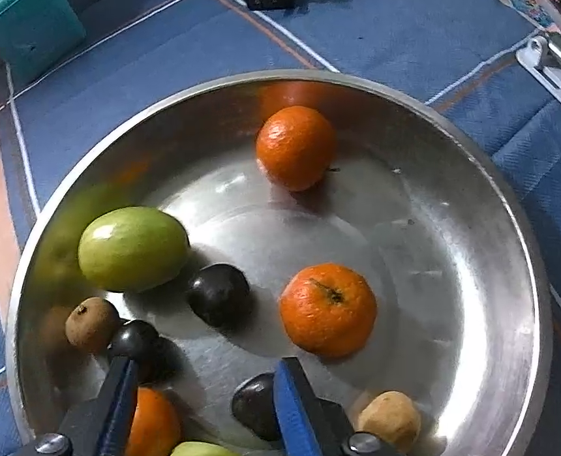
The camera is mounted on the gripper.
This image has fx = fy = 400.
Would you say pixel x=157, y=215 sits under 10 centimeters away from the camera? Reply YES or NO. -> NO
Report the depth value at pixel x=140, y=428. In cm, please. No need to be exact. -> I'd say 13 centimeters.
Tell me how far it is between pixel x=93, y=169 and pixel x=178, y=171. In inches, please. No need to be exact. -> The distance is about 2 inches.
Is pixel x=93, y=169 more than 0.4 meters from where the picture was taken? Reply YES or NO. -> NO
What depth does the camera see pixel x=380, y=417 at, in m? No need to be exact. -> Roughly 0.13 meters.
